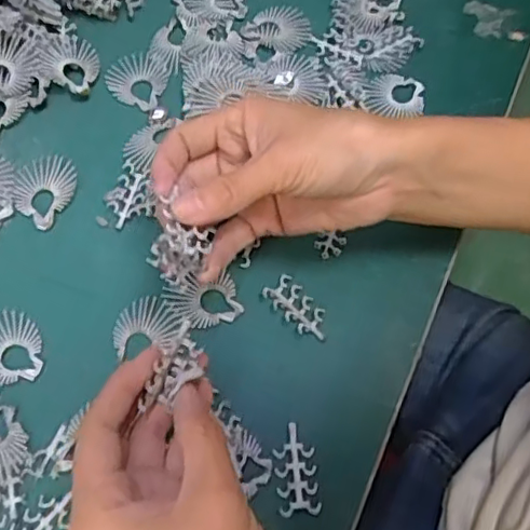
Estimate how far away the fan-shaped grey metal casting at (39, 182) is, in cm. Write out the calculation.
Edge pixels: (46, 157), (46, 230)
Real size ≈ 4.5 cm
Apparent size = 230 − 157 = 73 px
Focal length ≈ 640 px
Depth = focal length × real size / apparent size = 640 × 4.5 / 73 = 39.5 cm
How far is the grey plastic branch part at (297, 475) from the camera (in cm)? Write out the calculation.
Edge pixels: (289, 422), (301, 511)
Real size ≈ 4.6 cm
Apparent size = √((301 − 289)² + (511 − 422)²) = 90 px
Depth = focal length × real size / apparent size = 640 × 4.6 / 90 = 32.7 cm
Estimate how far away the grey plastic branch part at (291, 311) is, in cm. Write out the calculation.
Edge pixels: (267, 286), (322, 341)
Real size ≈ 4.4 cm
Apparent size = √((322 − 267)² + (341 − 286)²) = 78 px
Depth = focal length × real size / apparent size = 640 × 4.4 / 78 = 36.1 cm
